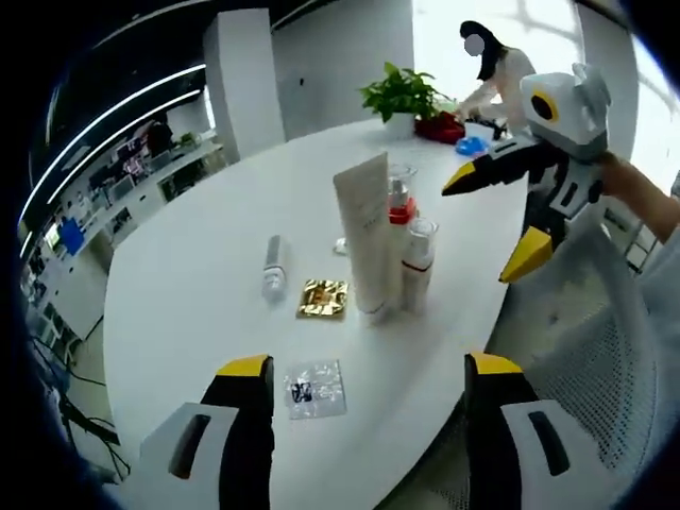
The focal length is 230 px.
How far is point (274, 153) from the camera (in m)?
0.92
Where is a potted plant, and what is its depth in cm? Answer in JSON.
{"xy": [402, 98], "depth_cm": 72.8}
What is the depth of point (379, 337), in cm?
25.0
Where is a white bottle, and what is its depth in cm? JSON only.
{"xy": [419, 255], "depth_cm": 20.3}
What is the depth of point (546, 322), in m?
0.20
